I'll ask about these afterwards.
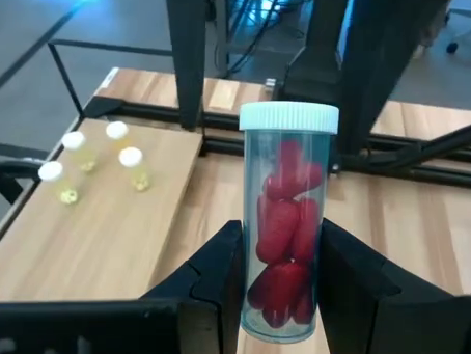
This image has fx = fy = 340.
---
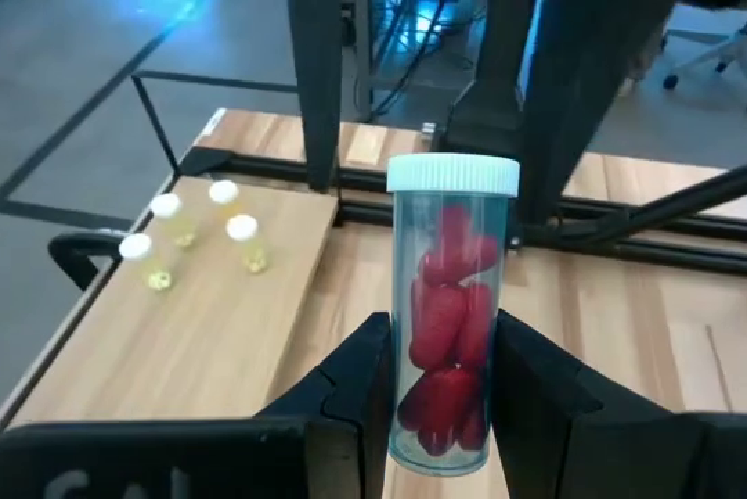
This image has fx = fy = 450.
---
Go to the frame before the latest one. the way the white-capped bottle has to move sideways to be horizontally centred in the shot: right.
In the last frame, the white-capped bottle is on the left.
